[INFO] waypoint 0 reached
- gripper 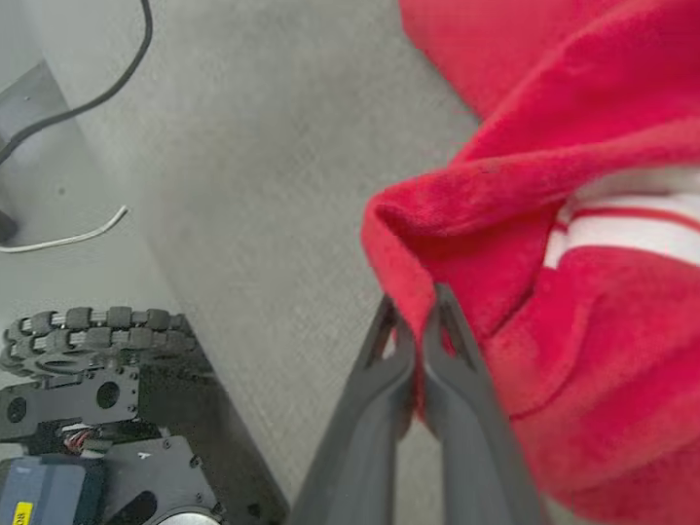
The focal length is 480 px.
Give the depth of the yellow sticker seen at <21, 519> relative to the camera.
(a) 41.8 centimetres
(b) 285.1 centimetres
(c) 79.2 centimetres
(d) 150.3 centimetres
a
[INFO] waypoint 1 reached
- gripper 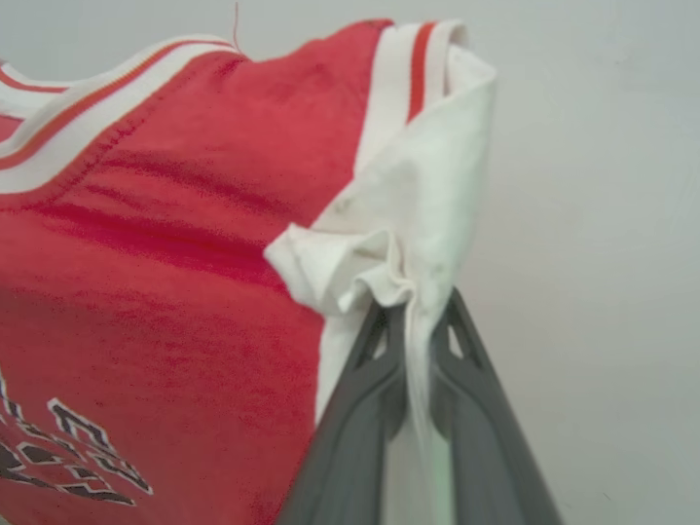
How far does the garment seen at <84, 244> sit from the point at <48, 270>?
1.3 centimetres
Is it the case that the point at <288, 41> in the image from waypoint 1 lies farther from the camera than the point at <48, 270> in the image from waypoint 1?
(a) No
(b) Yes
b
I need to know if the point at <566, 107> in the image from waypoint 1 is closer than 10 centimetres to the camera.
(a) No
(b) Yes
a
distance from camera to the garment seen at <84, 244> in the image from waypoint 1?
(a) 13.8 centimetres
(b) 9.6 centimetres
a
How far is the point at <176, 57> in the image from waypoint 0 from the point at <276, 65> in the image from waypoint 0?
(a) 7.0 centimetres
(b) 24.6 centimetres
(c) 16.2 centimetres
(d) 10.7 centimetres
a
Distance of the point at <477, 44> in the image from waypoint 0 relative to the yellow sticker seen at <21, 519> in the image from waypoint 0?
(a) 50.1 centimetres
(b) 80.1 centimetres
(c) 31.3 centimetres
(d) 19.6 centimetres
a
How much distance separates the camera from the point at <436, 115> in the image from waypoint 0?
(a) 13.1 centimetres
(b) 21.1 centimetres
b
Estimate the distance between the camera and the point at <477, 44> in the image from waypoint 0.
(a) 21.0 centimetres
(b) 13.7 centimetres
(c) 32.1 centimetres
a
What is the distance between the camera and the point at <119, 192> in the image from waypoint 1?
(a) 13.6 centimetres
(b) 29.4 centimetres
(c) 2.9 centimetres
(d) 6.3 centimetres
a
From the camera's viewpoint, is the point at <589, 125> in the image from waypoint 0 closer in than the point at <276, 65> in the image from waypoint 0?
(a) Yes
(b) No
a
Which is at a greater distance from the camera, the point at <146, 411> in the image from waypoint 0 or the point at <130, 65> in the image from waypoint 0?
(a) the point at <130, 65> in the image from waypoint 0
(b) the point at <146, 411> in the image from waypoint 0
b
